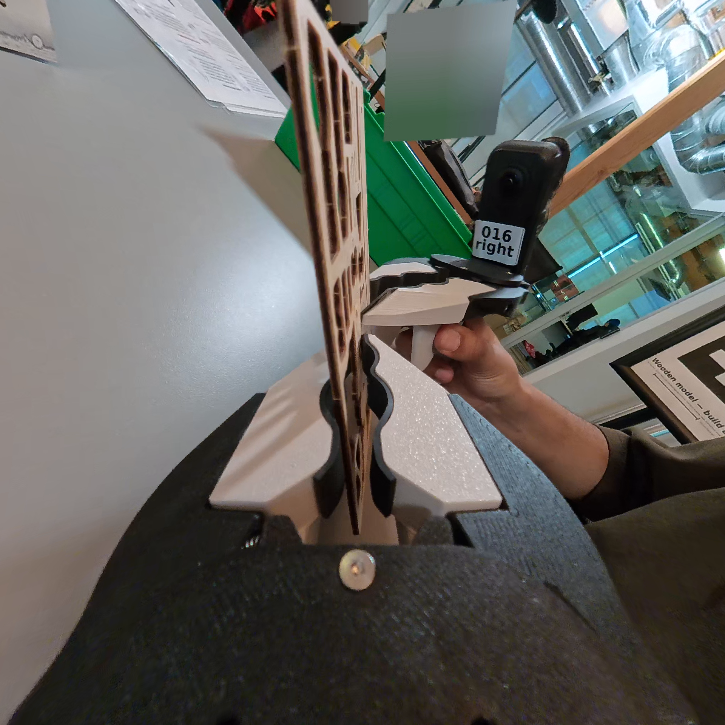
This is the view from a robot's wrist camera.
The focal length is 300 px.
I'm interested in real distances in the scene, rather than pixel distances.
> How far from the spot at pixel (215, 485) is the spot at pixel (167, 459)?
6.7 cm
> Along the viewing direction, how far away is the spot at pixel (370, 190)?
36.0 cm
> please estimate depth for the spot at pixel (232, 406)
14.9 cm
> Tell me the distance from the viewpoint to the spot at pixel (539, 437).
29.9 cm
